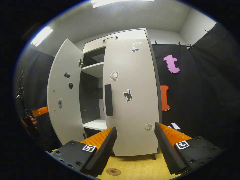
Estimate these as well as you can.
[request] From the camera, how far is the small white box at x=175, y=125?
[reply] Approximately 44.6 cm.
[request] Which object lies further away from the lens, the dark vertical handle at x=108, y=99 or point x=173, y=68?
[reply] Point x=173, y=68 is the more distant one.
[request] How far does the small white box at x=175, y=125 sit from point x=173, y=68?
[reply] Roughly 66.3 cm.
[request] Who's farther from the camera here, point x=135, y=38 or point x=94, y=53?
[reply] point x=94, y=53
